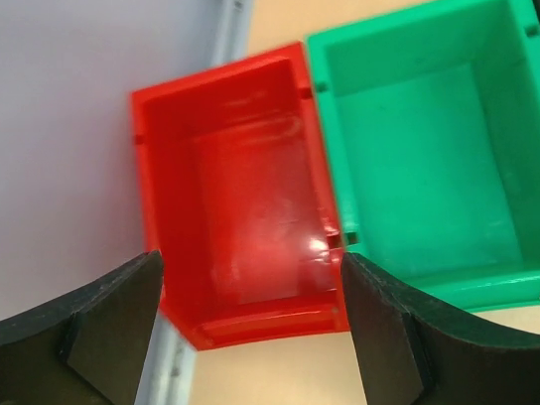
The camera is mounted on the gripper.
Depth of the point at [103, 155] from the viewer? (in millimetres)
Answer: 248 mm.
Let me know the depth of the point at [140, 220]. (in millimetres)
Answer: 294 mm.
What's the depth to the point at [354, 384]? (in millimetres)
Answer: 272 mm.
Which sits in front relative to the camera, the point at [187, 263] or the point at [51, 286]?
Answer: The point at [51, 286].
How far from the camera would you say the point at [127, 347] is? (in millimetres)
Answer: 113 mm.
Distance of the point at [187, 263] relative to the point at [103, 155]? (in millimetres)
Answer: 91 mm.
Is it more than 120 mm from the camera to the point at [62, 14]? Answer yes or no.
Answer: Yes.
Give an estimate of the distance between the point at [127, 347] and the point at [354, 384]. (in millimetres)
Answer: 209 mm.
